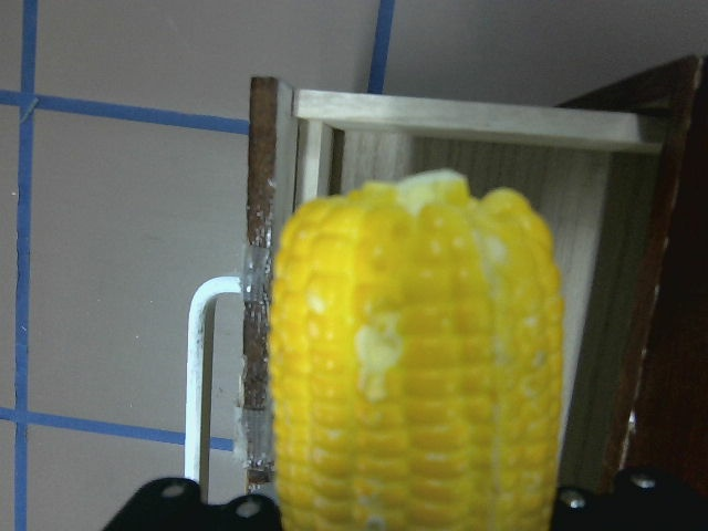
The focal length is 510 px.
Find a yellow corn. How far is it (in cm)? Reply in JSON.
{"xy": [416, 332], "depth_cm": 8.6}
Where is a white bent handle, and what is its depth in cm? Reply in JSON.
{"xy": [197, 419], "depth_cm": 23.3}
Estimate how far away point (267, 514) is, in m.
0.10
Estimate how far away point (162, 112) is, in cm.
35.6
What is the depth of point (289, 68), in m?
0.35
